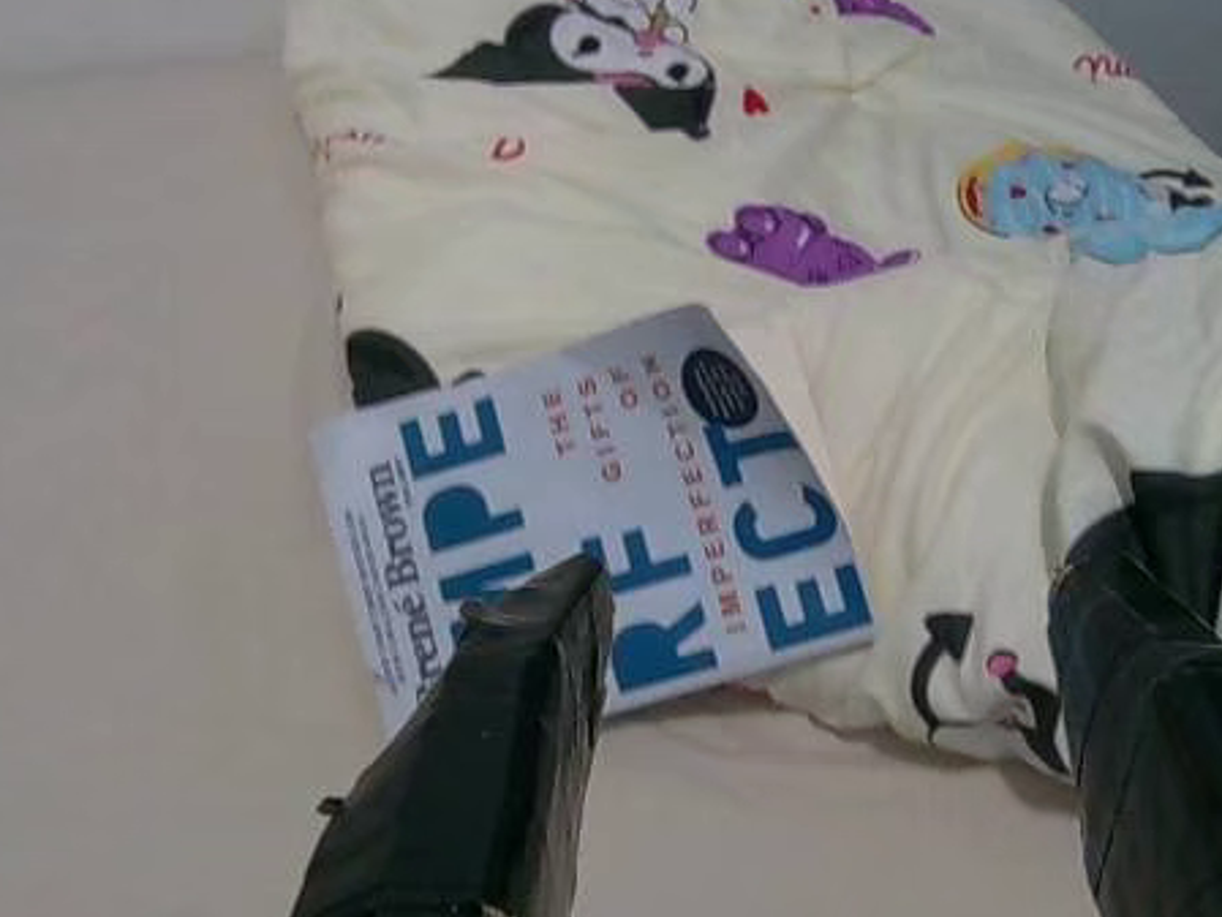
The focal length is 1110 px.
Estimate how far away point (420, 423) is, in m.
0.444
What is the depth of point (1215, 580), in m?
0.365
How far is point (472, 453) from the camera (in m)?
0.441
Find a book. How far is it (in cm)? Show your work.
Pixel: (600, 526)
Edge pixels: (351, 594), (812, 464)
Size in pixels = √((812 − 351)² + (594 − 464)²) = 479 px
Physical size ≈ 18.8 cm
Depth = focal length × physical size / size in pixels = 1110 × 18.8 / 479 = 43.6 cm
